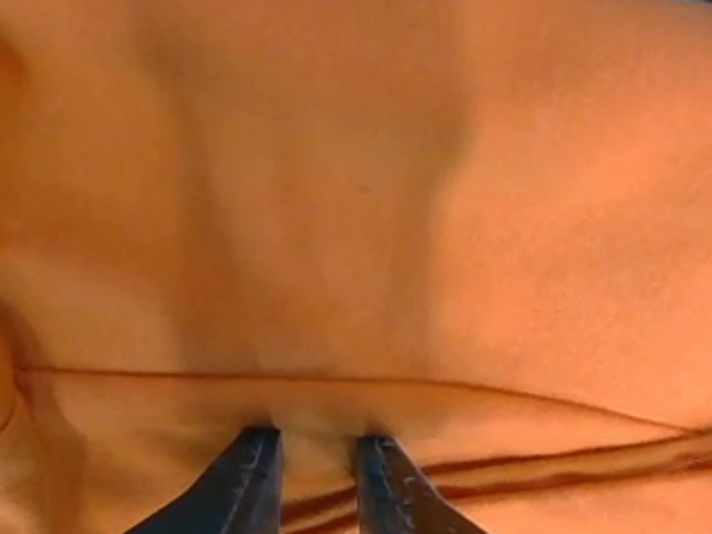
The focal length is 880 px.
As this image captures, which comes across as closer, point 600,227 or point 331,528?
point 600,227

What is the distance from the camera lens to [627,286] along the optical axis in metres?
0.124

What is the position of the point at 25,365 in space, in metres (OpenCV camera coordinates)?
(-0.049, 0.015, 0.128)

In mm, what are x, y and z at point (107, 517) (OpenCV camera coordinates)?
(-41, 41, 141)

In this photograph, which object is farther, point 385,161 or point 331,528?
point 331,528

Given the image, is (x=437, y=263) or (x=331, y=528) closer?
(x=437, y=263)

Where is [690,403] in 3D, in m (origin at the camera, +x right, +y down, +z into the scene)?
(0.051, 0.021, 0.135)

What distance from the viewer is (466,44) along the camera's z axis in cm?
10.7

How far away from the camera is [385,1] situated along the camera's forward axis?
0.346ft

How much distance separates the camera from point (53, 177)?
0.114 meters

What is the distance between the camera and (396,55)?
0.107 meters

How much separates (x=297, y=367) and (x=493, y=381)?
0.030 m

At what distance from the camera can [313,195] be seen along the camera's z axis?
11.7cm

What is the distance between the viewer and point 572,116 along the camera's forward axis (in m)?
0.111

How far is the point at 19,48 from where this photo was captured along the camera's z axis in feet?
0.345

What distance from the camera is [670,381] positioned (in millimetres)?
133

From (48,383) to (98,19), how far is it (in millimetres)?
54

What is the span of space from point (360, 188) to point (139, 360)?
0.041m

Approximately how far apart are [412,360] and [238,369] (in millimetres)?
26

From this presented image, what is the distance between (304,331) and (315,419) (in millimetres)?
16
